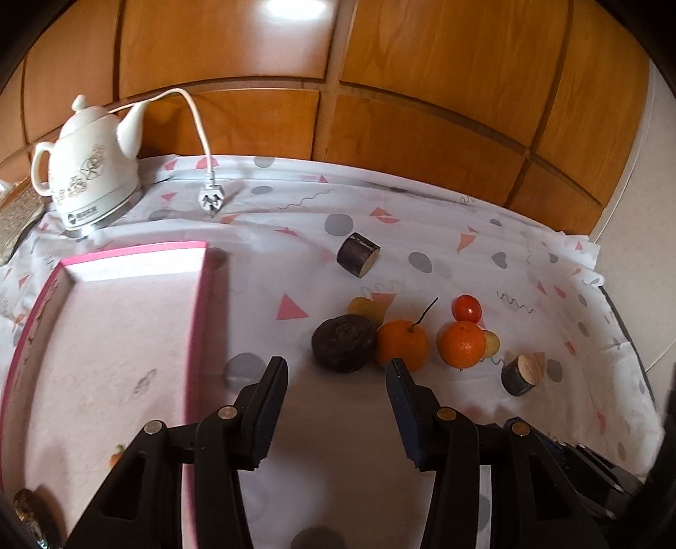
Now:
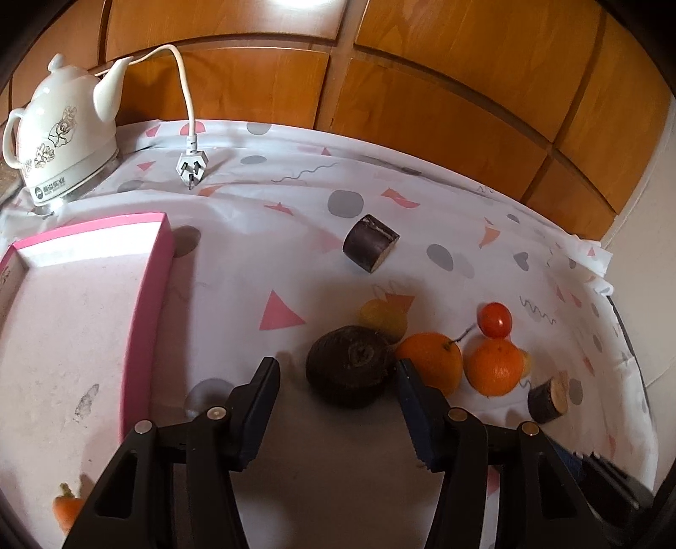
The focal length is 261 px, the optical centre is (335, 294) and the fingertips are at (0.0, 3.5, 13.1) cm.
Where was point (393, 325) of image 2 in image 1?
[373, 315]
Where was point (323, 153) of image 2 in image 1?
[320, 180]
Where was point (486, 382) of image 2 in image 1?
[452, 356]
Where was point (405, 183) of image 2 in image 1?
[392, 201]
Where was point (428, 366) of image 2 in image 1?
[399, 348]
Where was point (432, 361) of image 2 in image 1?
[402, 343]
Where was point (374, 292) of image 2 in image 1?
[362, 292]
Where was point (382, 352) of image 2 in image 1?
[361, 329]
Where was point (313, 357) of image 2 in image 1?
[315, 335]
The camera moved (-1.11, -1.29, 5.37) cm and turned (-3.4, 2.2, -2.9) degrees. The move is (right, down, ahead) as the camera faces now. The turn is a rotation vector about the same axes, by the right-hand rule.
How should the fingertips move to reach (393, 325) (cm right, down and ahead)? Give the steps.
Match in image 1: (373, 315)
Lens distortion: small
Without the rotation = (373, 315) rotated by (3.4, -2.2, 2.9) degrees = (362, 301)
Parallax in x = 362 - 393 = -31 px
Pixels from centre = 362 - 335 = 27 px
Depth = (focal length * move right - pixels from centre * move ahead) / parallax = (261 * (-1.11) - 27 * 5.37) / (-31) = (-289.71 - 144.99) / (-31) = -434.7 / (-31) = 14.0 cm
Right of the camera = (x - centre x) * depth / focal length = (393 - 335) * 14.0 / 261 = 3.1 cm
Down from the camera = (y - centre y) * depth / focal length = (325 - 294) * 14.0 / 261 = 1.7 cm
From the fingertips = (right, down, depth) - fingertips = (3.1, 1.7, 14.0) - (0.0, 3.5, 13.1) = (3.1, -1.8, 0.9) cm
Between the fingers? maybe
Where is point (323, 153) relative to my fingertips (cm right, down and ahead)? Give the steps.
Match in image 1: (320, 180)
Lens distortion: too large to triangulate
Depth ≈ 29.1 cm
Right of the camera ≈ -1.5 cm
Down from the camera ≈ -17.6 cm
From the fingertips = (right, down, depth) - fingertips = (-1.5, -17.6, 29.1) - (0.0, 3.5, 13.1) = (-1.5, -21.1, 16.0) cm
Between the fingers? no
